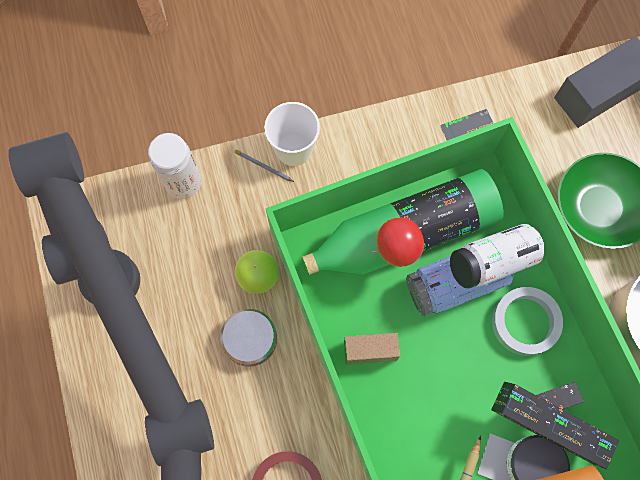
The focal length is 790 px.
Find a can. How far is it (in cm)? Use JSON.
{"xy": [248, 337], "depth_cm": 119.2}
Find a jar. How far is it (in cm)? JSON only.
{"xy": [174, 165], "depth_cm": 115.8}
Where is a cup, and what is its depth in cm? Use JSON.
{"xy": [292, 132], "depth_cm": 131.3}
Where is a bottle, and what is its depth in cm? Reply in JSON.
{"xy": [425, 209], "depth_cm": 118.8}
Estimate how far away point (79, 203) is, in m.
1.035
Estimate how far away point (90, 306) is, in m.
1.241
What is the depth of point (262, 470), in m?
1.149
